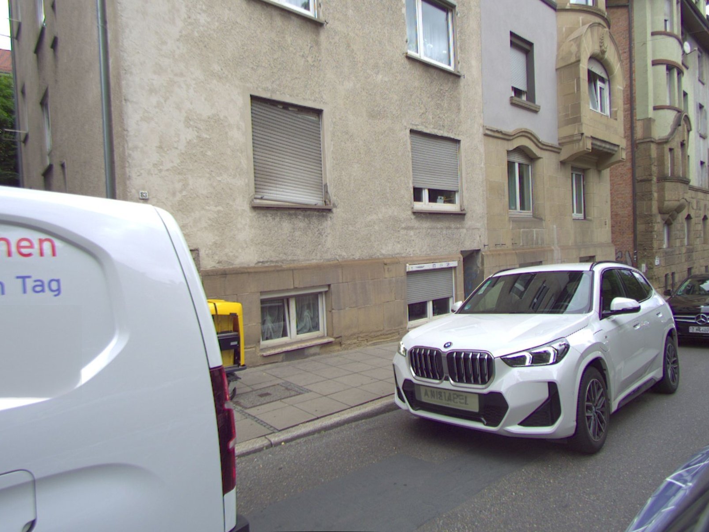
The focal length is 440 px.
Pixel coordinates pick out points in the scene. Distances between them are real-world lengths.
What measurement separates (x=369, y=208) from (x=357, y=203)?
306mm

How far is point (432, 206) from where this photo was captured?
10024 mm

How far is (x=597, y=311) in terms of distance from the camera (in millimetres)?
4337

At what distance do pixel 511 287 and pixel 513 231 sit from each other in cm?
674

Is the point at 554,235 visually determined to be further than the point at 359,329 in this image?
Yes

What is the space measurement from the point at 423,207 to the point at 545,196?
19.3 feet

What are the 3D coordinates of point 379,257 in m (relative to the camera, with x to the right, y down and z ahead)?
(0.49, -0.16, 8.66)

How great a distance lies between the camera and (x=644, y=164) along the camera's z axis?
20805 mm

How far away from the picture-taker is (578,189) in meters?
16.4

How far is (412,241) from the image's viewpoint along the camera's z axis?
9.41 metres

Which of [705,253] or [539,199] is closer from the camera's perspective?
[539,199]

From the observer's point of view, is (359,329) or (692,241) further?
(692,241)

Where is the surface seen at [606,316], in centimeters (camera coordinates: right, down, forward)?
(241, 46, 438)

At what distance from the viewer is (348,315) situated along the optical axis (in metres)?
8.02

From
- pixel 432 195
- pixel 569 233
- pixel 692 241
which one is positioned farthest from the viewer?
pixel 692 241

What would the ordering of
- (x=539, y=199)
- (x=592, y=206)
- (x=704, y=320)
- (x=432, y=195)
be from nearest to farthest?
(x=704, y=320) < (x=432, y=195) < (x=539, y=199) < (x=592, y=206)

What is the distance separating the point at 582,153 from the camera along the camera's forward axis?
1536cm

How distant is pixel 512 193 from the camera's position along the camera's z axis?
13.3 meters

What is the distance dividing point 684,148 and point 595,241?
9.79 meters

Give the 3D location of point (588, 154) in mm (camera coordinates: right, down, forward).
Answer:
(8032, -3688, 15573)

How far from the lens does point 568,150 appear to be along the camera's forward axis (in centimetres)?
1419

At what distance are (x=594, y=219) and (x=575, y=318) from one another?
1390 centimetres

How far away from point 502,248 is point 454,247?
2105 millimetres
